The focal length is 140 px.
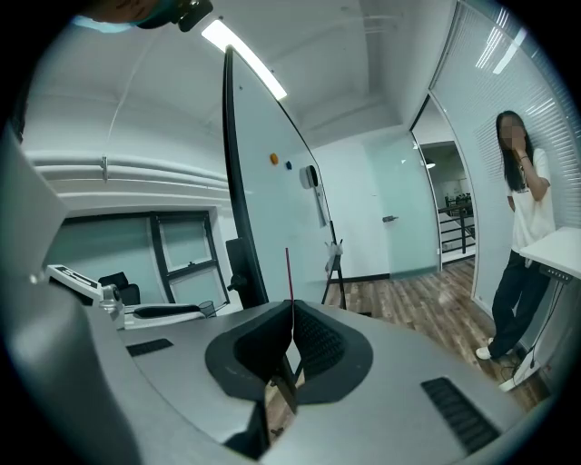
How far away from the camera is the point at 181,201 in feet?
5.31

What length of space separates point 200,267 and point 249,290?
2.34m

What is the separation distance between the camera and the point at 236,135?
19.7 centimetres

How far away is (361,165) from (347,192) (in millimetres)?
522

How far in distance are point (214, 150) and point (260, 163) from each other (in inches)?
104.09

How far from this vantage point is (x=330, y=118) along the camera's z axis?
216.9 cm

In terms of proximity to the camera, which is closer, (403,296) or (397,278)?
(403,296)

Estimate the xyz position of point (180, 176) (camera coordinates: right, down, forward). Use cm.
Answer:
(-134.0, -66.7, 129.4)

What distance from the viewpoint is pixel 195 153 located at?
1735mm

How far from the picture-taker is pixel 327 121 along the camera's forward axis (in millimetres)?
2214

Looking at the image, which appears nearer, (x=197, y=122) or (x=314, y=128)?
(x=197, y=122)

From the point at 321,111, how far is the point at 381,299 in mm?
3489

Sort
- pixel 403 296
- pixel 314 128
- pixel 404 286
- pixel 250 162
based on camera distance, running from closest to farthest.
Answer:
1. pixel 250 162
2. pixel 403 296
3. pixel 404 286
4. pixel 314 128

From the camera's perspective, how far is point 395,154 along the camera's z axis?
171.6 centimetres

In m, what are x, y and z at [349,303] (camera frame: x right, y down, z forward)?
(0.803, 1.001, 1.720)

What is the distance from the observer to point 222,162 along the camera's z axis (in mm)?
2231

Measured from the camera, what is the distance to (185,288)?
168.7cm
